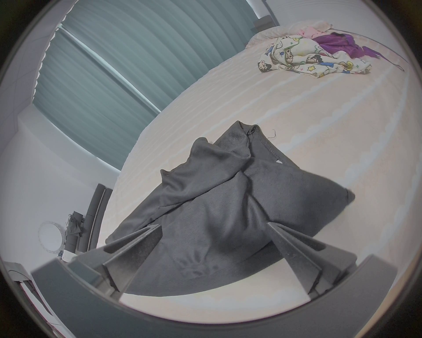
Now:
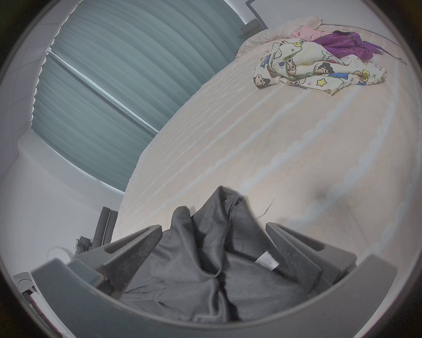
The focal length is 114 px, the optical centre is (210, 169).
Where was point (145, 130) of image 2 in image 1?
[148, 109]
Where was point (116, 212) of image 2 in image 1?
[111, 189]
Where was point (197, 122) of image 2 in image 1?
[203, 97]
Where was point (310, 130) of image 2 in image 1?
[296, 96]
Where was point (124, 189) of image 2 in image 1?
[121, 166]
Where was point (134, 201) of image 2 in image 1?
[135, 168]
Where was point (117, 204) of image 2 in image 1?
[112, 182]
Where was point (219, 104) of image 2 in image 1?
[225, 83]
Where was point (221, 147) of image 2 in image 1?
[225, 110]
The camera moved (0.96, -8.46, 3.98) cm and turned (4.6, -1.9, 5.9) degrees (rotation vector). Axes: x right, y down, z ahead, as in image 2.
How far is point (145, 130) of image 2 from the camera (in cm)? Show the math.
In image 1: (148, 109)
Lens distortion: too large to triangulate
Depth by eye ≈ 141.3 cm
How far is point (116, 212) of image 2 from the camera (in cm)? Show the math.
In image 1: (111, 189)
Lens distortion: too large to triangulate
Depth by eye ≈ 163.8 cm
